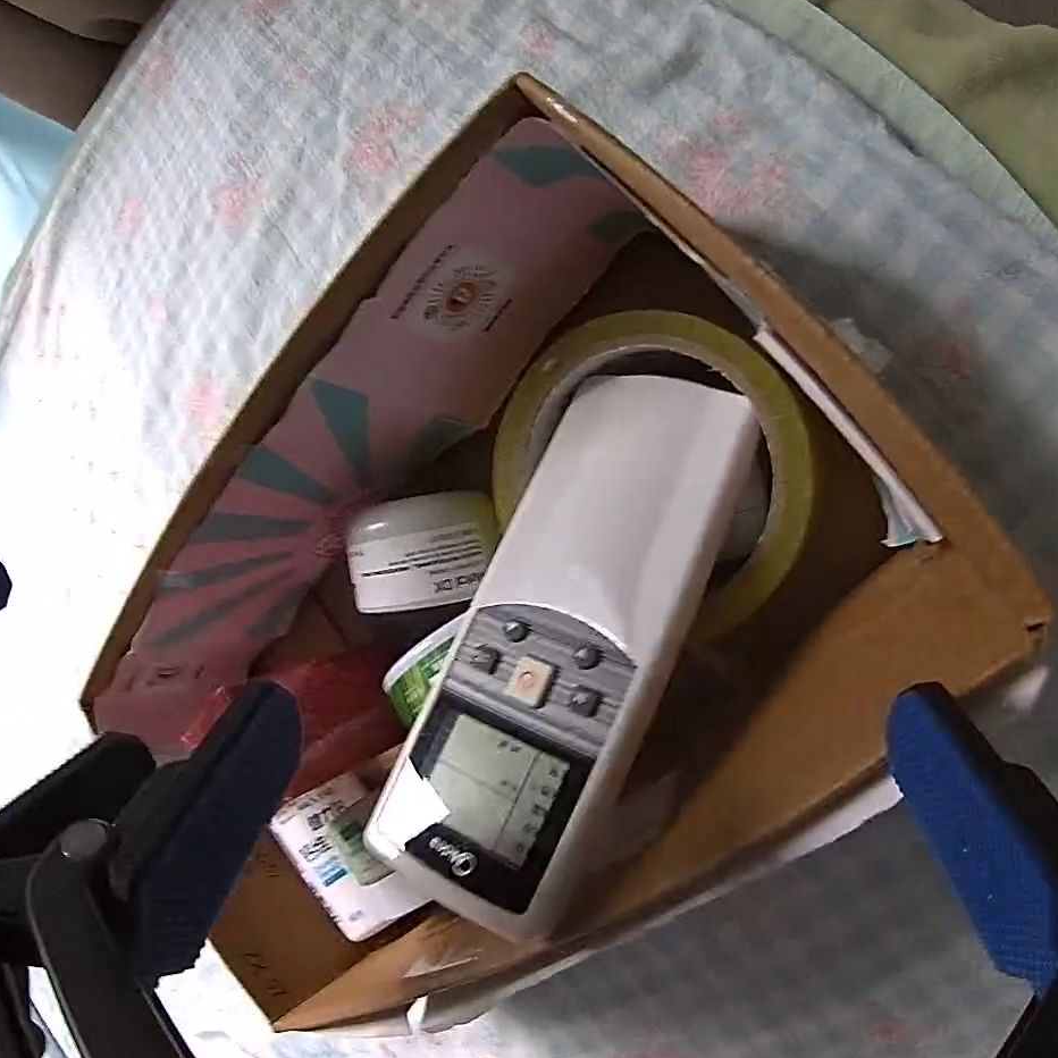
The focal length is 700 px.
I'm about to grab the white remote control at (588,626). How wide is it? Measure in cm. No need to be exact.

roughly 5 centimetres

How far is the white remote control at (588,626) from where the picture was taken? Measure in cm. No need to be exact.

roughly 17 centimetres

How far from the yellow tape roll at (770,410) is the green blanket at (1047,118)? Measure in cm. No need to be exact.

roughly 16 centimetres

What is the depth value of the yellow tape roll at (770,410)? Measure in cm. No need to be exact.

roughly 18 centimetres

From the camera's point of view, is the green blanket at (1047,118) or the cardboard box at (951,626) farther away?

the green blanket

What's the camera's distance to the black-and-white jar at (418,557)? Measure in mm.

roughly 222 millimetres

